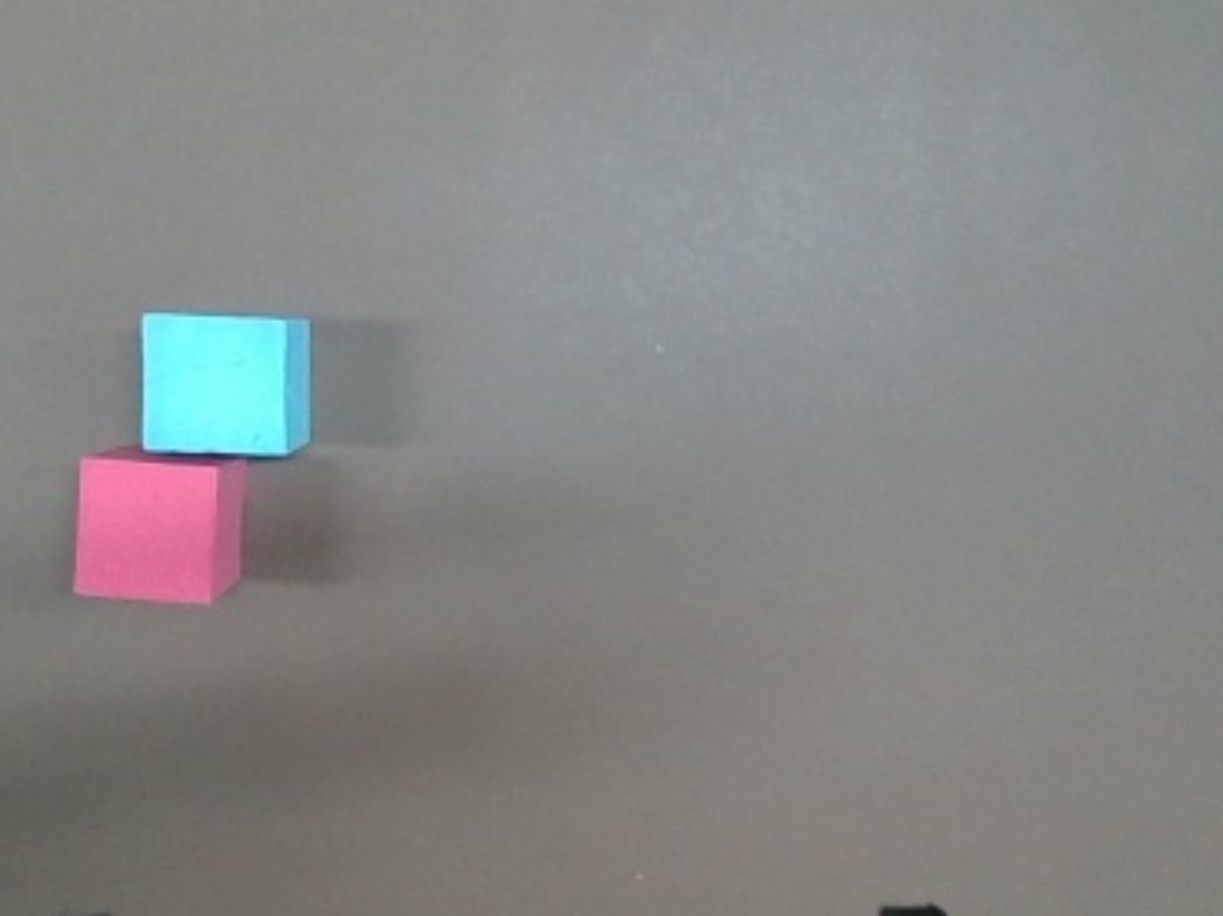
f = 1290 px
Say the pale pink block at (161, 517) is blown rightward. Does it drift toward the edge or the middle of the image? The middle.
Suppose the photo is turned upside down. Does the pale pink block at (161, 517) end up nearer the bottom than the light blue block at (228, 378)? No.
